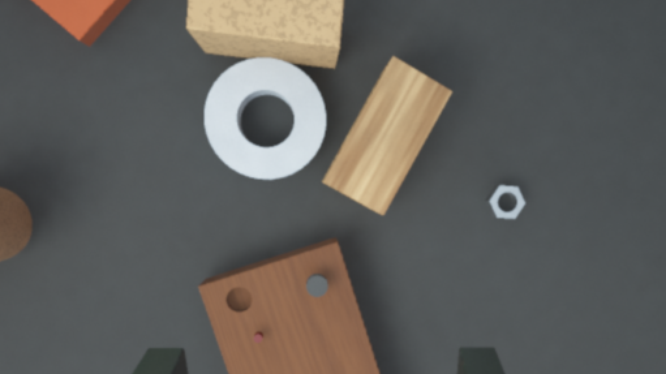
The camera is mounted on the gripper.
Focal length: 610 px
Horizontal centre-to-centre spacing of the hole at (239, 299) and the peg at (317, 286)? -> 4 centimetres
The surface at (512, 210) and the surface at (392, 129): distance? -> 10 centimetres
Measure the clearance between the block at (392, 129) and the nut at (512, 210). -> 6 centimetres
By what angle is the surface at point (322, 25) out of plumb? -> 90°
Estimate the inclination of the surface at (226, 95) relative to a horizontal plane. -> 0°
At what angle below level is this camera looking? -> 88°
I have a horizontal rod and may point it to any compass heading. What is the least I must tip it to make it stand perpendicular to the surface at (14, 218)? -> 2°
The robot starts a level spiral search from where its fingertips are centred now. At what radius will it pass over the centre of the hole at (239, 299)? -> 5 centimetres
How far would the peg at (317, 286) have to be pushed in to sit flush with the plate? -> 1 centimetre
